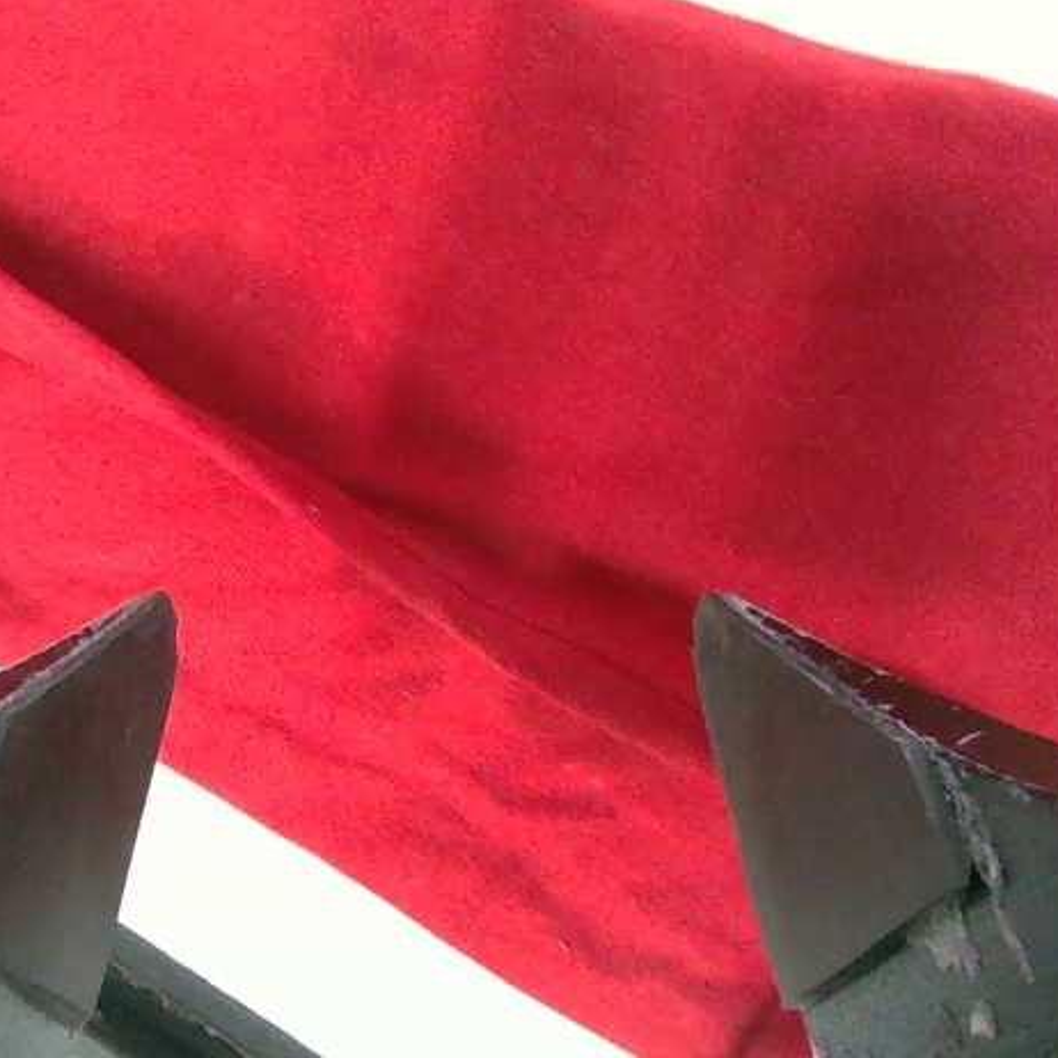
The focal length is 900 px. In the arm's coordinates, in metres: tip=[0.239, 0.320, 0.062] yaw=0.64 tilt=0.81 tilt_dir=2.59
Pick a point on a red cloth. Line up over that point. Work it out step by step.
Red cloth: at (447, 314)
Going straight down, the gripper lands at: (498, 555)
Offset right in the picture ≈ -0.010 m
Offset up in the picture ≈ 0.049 m
Picture right, in the arm's axes = (cos(yaw), sin(yaw)) = (cos(0.64), sin(0.64)) = (0.802, 0.597)
Picture up, in the arm's axes = (-sin(yaw), cos(yaw)) = (-0.597, 0.802)
Move = offset right * picture right + offset up * picture up = -0.010 * (0.802, 0.597) + 0.049 * (-0.597, 0.802) = (-0.037, 0.033) m
New position = tip + move = (0.239, 0.320) + (-0.037, 0.033) = (0.202, 0.353) m
Length of the move = sqrt((-0.037)^2 + 0.033^2) = 0.050 m
Lined up to begin with (within 0.02 m)? 0.050 >= 0.02, so no
